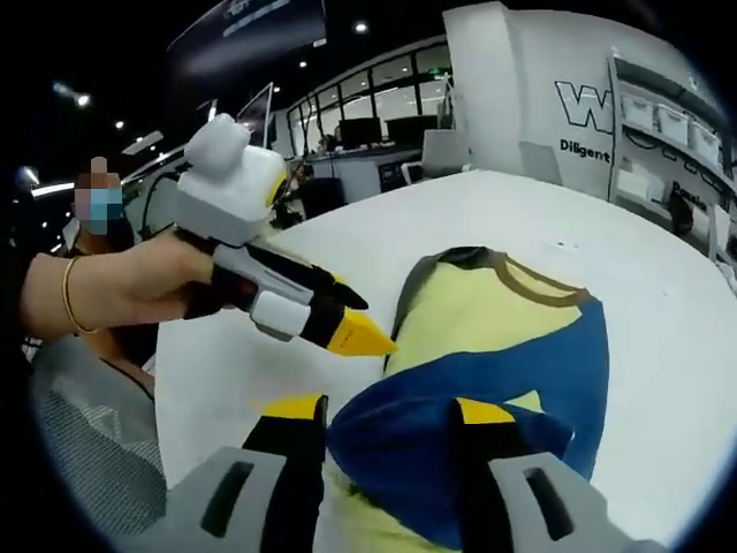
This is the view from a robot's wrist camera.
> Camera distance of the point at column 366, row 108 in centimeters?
Somewhere near 349.3 cm.
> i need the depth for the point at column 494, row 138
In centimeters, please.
182.6 cm, roughly.
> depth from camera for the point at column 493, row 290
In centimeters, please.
It's roughly 25.2 cm from the lens.
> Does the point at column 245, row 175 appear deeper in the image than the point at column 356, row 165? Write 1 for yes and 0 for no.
0
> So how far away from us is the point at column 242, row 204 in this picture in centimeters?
11.5 cm, roughly.
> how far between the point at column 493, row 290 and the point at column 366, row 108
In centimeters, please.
The distance is about 460.0 cm.
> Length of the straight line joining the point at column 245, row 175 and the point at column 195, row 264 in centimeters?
Roughly 6.1 cm in a straight line.
